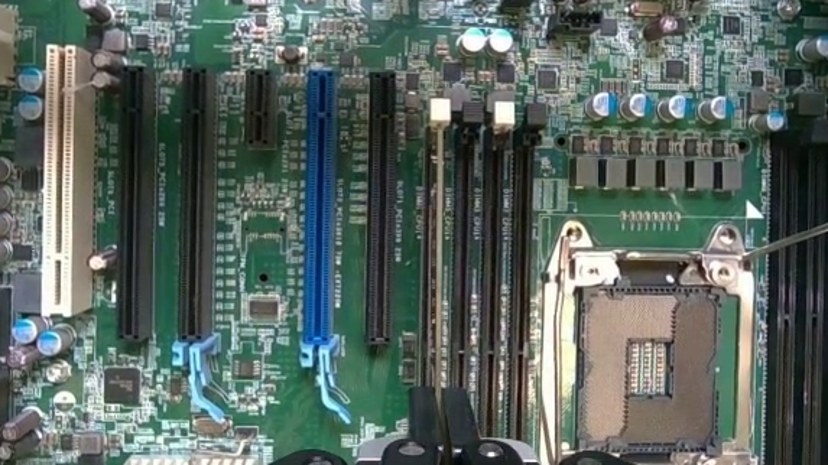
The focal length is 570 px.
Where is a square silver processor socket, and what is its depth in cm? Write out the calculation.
Position in the image: (653, 366)
Opposite edges: (646, 452), (649, 289)
Size in pixels = √((649 − 646)² + (452 − 289)²) = 163 px
True size ≈ 5.9 cm
Depth = focal length × true size / size in pixels = 570 × 5.9 / 163 = 20.6 cm
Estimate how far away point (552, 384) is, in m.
0.201
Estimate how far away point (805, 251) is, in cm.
20.6
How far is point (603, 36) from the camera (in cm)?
20.3
